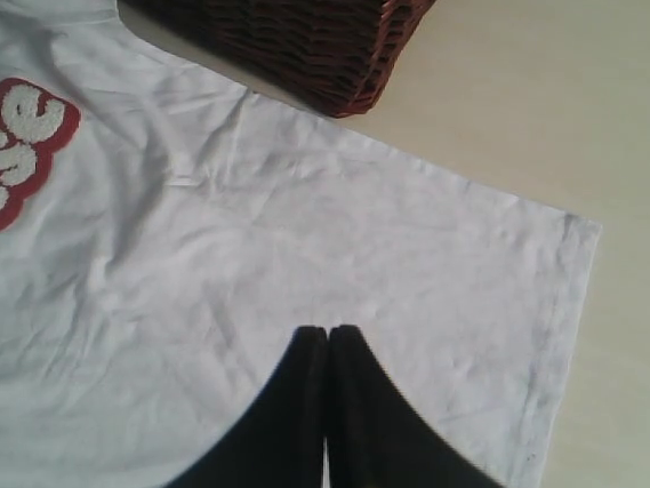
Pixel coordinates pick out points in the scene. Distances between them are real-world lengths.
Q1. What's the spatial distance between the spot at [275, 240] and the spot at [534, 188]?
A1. 0.204 m

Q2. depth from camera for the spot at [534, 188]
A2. 0.437 m

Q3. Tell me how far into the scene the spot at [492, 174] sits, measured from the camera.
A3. 0.438 m

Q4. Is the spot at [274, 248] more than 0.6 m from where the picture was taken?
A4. Nope

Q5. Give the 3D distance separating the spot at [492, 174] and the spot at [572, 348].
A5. 0.139 m

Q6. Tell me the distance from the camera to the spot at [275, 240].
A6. 0.409 m

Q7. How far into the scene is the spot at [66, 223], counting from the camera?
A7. 0.401 m

